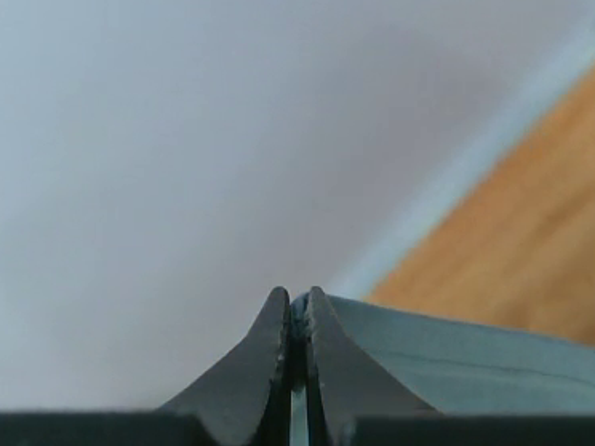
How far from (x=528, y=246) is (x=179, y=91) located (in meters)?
0.36

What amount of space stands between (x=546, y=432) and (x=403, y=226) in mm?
683

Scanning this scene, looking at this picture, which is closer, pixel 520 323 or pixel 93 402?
pixel 520 323

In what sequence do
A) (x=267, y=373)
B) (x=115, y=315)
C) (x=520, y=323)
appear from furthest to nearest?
(x=115, y=315) → (x=520, y=323) → (x=267, y=373)

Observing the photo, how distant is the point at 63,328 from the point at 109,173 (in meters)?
0.21

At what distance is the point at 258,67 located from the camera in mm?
491

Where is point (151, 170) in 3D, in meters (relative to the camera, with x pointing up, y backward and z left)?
(0.045, -0.526, 0.123)

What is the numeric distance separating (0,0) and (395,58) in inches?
12.20

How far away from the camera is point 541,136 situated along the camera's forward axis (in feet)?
2.01

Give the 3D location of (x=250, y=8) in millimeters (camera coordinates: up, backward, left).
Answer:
(156, -450, 34)

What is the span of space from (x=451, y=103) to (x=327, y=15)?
183 millimetres

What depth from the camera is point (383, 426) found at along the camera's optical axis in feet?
0.11

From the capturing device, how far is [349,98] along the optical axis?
1.800ft

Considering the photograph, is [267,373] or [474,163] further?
[474,163]

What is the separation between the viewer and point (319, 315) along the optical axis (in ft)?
0.40

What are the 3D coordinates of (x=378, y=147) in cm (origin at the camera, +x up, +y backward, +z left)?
(7.4, -60.9, -8.0)

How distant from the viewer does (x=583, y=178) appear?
1.880 feet

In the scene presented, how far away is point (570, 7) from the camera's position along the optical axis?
1.852 feet

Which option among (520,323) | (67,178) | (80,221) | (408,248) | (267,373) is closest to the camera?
(267,373)

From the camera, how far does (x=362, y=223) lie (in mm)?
688

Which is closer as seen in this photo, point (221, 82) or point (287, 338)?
point (287, 338)

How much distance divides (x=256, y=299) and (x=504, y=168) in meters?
0.31

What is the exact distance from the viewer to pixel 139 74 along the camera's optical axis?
0.46 metres
